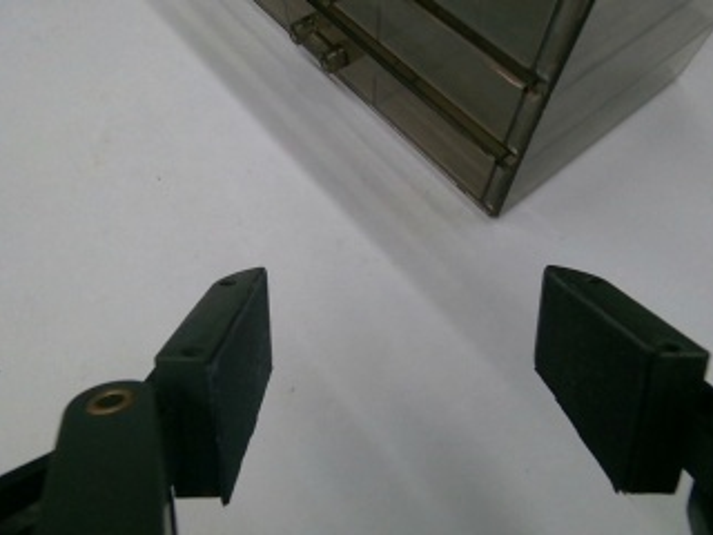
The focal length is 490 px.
Q1. Range to the small knob at (333, 52)? Tell me briefly.
A1. The camera is 22.2 cm from the small knob at (333, 52).

Q2. How much distance separates the camera from point (368, 404)? Tell me briefly.
A2. 17.5 cm.

Q3. Guess how far point (259, 237) is from the lens. Tell me briefly.
A3. 20.6 cm or so.

